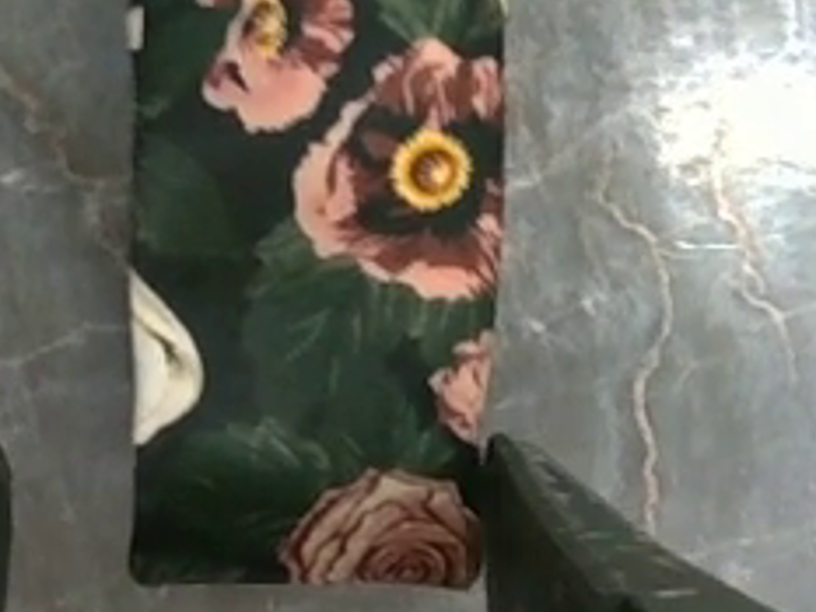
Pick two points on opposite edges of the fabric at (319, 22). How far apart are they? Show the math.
True size ~ 3.3 cm
Edges: (131, 22), (502, 22)
Apparent size = 502 - 131 = 371 px
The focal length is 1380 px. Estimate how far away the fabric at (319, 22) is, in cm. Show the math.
Distance from the camera = focal length * true size / apparent size = 1380 * 3.3 / 371 = 12.3 cm
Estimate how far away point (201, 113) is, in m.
0.12
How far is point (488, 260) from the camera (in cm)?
12.4
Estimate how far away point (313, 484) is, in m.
0.13
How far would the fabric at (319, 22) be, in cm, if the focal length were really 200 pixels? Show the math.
Distance from the camera = focal length * true size / apparent size = 200 * 3.3 / 371 = 1.8 cm
